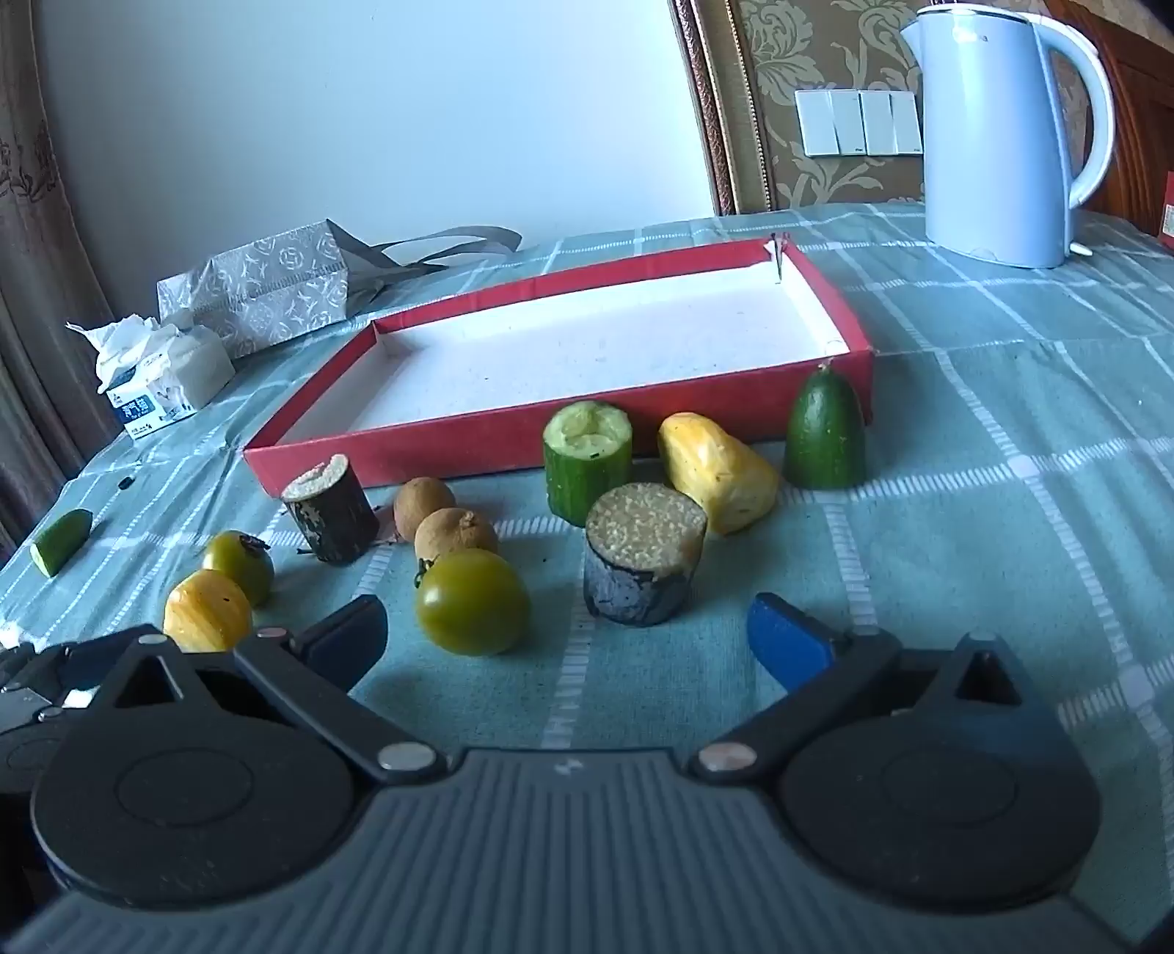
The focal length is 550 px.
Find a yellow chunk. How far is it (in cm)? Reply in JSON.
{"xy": [711, 465], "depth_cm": 17.5}
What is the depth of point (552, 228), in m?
0.751
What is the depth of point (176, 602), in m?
0.173
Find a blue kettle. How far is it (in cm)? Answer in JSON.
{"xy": [972, 180], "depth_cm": 31.5}
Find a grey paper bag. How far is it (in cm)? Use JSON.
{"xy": [275, 289], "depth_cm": 53.9}
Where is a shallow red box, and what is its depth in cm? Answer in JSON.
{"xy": [454, 385], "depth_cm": 33.4}
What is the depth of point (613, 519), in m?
0.160
